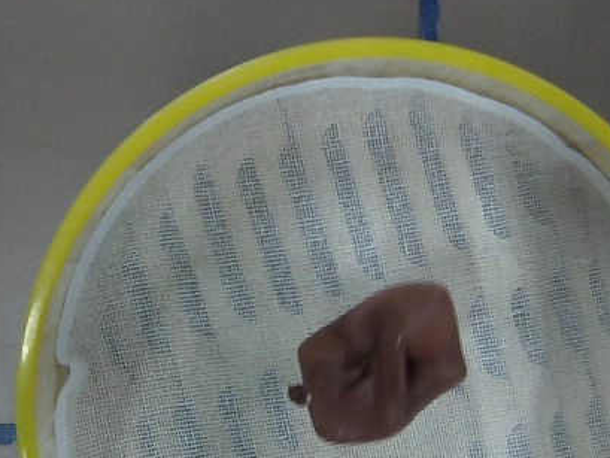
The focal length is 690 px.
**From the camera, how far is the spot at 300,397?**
The depth is 247 mm.

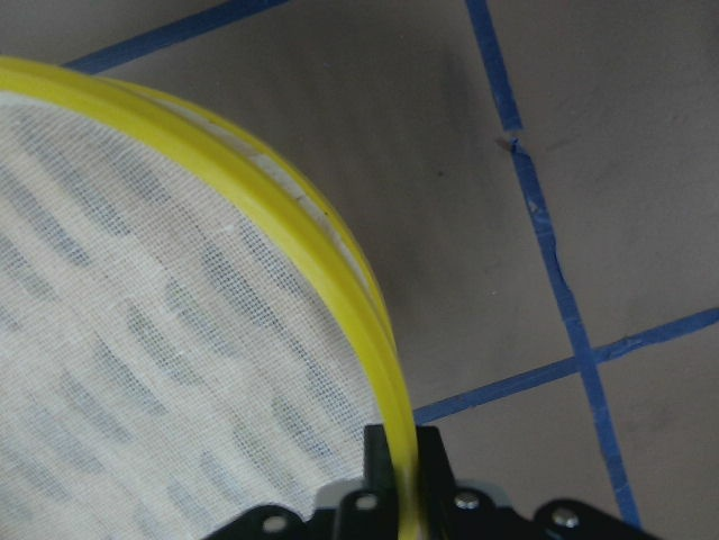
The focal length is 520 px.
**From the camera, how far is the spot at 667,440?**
The depth is 301 mm.

